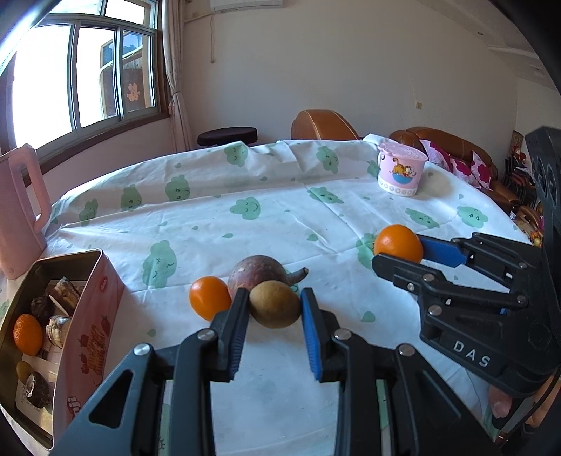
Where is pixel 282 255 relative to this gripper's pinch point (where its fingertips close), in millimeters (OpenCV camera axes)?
(8, -19, 93)

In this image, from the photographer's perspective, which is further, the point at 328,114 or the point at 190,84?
the point at 190,84

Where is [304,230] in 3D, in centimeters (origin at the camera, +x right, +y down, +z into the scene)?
(3.7, -1.2, 25.8)

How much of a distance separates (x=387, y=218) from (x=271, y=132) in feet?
7.514

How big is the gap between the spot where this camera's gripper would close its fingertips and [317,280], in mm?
76

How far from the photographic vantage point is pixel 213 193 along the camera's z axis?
0.339 meters

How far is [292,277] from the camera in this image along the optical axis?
0.496 ft

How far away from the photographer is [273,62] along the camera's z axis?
67.95 inches

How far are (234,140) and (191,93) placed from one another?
93.5 centimetres

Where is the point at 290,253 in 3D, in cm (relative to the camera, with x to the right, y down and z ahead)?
(1.7, 1.4, 22.5)

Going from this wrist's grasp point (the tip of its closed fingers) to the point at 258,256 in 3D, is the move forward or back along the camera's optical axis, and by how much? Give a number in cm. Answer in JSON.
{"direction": "forward", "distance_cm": 3.0}

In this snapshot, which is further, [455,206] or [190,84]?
[190,84]

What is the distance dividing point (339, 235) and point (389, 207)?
0.137 metres

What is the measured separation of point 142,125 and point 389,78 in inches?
104.54

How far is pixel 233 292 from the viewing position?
0.478 feet

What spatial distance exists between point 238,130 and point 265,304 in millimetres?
2146

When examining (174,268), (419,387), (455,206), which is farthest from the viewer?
(455,206)

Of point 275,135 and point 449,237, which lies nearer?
point 449,237

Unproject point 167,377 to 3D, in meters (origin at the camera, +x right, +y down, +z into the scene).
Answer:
(-0.040, 0.051, 0.061)

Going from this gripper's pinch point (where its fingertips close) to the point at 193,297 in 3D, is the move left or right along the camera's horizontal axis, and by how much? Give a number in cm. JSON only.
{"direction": "left", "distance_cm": 6.2}

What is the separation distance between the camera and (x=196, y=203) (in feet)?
1.049

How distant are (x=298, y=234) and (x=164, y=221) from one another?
0.612ft

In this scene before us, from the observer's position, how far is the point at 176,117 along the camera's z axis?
1785 mm

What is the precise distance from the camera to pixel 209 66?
1.713m

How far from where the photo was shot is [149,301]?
171 millimetres

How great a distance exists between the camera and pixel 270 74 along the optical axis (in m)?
1.814

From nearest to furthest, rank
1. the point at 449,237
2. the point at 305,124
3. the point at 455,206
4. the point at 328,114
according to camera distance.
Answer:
the point at 449,237
the point at 455,206
the point at 328,114
the point at 305,124
